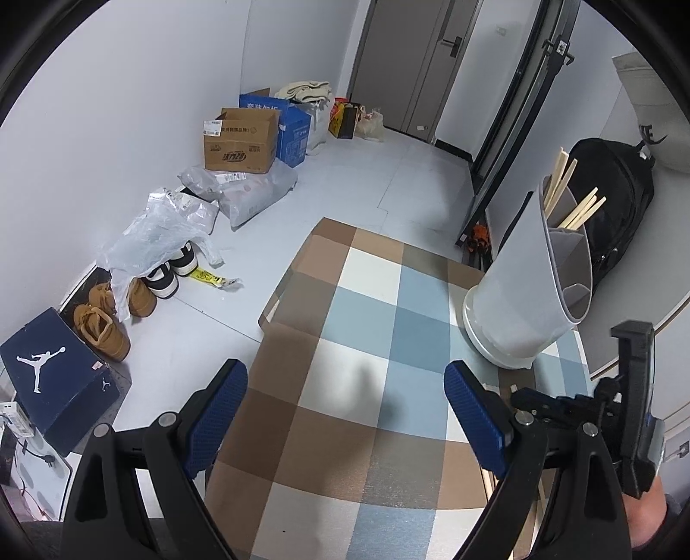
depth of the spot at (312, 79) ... 1.376 m
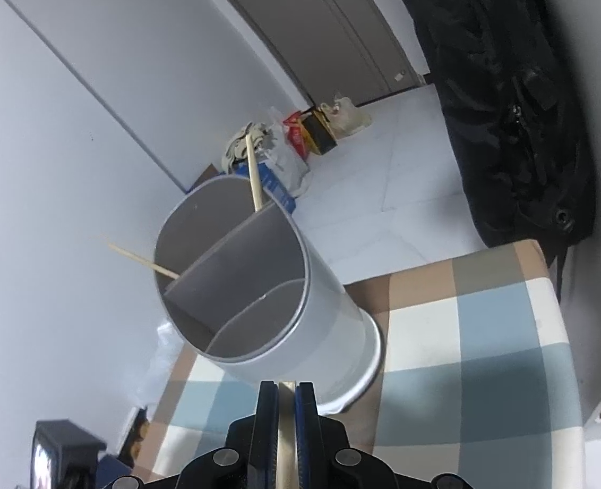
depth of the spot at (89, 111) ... 1.050 m
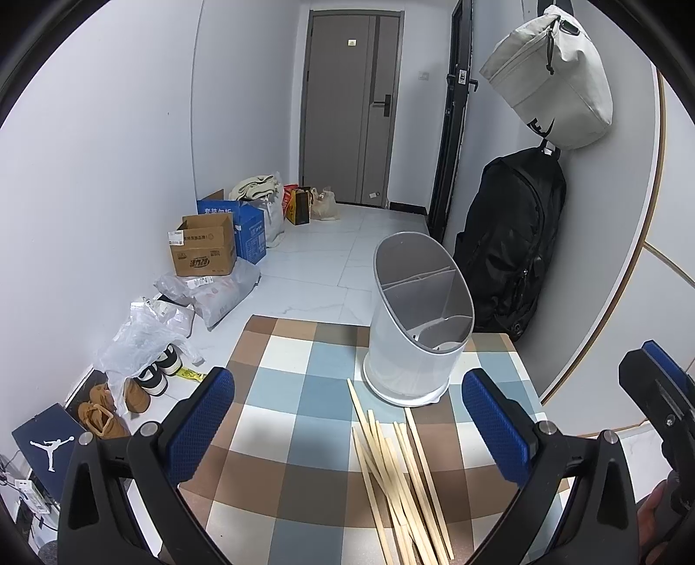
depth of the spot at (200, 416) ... 0.075 m
